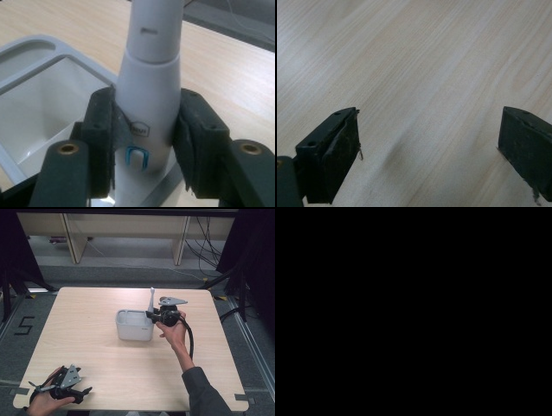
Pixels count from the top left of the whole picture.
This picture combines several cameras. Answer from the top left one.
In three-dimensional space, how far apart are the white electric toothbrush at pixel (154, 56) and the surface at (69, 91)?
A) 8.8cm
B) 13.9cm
B
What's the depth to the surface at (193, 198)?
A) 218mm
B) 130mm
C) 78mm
A
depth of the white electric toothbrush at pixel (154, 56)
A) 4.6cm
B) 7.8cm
B
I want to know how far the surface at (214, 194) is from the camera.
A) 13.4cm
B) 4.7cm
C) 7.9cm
C
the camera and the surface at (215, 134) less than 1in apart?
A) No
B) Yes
A
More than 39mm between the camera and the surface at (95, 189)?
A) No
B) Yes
B
